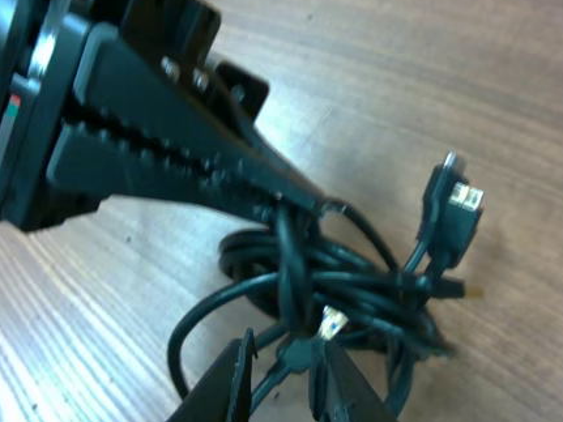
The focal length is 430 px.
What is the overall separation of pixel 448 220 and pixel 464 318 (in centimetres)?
10.1

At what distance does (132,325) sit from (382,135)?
23.5 cm

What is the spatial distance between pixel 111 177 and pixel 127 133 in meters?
0.015

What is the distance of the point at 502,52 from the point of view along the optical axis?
31.2 centimetres

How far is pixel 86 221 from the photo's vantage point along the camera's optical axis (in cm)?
36.7

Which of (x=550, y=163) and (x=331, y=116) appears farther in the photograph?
(x=331, y=116)

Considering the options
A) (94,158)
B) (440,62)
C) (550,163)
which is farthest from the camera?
(440,62)

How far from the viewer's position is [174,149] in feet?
0.422

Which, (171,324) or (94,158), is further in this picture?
(171,324)

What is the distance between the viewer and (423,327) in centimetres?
15.5

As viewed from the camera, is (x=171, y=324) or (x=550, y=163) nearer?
(x=550, y=163)

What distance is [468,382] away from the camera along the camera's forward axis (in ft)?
0.798

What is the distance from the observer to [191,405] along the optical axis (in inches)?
2.53

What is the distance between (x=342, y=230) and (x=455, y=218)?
12.0cm

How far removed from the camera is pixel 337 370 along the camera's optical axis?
77 mm

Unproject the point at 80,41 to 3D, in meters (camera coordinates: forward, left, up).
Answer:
(0.116, 0.056, 0.047)

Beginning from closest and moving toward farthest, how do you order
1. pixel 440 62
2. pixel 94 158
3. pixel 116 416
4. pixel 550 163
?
pixel 94 158
pixel 550 163
pixel 116 416
pixel 440 62

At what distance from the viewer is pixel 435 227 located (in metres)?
0.187

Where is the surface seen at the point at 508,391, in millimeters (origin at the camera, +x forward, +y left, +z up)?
(236, -128, -101)

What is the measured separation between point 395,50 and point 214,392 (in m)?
0.333

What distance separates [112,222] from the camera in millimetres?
358

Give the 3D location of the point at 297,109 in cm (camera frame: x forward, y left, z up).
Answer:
(34.7, -1.3, 8.4)

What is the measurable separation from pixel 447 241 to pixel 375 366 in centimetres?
11.2
